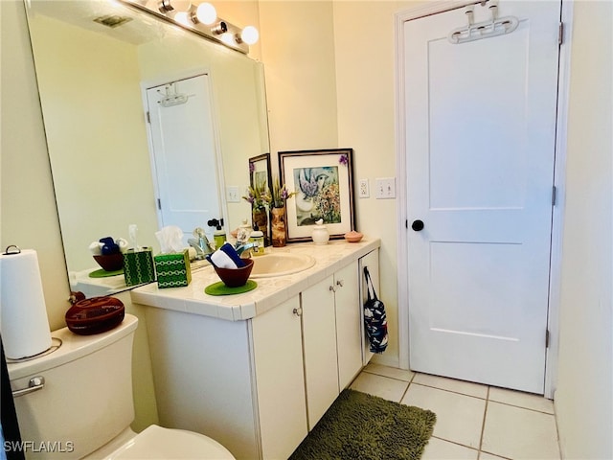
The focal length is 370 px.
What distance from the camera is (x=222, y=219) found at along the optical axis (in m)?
1.98

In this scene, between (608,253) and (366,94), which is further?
(366,94)

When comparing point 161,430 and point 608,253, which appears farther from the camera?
point 161,430

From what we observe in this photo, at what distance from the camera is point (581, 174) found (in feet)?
4.67

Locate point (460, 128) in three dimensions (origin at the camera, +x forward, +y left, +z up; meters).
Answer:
(2.01, -0.84, 0.55)

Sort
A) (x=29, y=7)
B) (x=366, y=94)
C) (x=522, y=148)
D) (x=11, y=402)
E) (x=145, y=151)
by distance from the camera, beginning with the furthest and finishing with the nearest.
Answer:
(x=366, y=94)
(x=522, y=148)
(x=145, y=151)
(x=29, y=7)
(x=11, y=402)

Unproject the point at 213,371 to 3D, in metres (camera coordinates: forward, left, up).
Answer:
(1.37, 0.35, -0.53)

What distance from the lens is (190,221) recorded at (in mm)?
1789

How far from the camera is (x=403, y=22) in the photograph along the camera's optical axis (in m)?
2.06

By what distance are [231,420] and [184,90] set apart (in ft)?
4.82

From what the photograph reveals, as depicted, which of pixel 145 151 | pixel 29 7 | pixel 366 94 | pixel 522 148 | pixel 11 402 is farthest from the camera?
pixel 366 94

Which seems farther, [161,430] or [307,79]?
[307,79]

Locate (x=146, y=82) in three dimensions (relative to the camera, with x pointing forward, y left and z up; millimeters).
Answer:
(1557, 682, 625)

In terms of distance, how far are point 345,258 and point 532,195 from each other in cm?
102

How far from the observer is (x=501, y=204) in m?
1.97

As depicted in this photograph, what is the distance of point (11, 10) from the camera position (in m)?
1.14

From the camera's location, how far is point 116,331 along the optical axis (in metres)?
1.22

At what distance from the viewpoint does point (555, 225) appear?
73.1 inches

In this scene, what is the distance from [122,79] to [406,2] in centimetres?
156

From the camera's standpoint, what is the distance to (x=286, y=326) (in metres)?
1.45

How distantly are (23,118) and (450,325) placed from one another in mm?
2247

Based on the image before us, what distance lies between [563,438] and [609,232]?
111 cm

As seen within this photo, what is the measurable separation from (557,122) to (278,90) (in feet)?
5.11
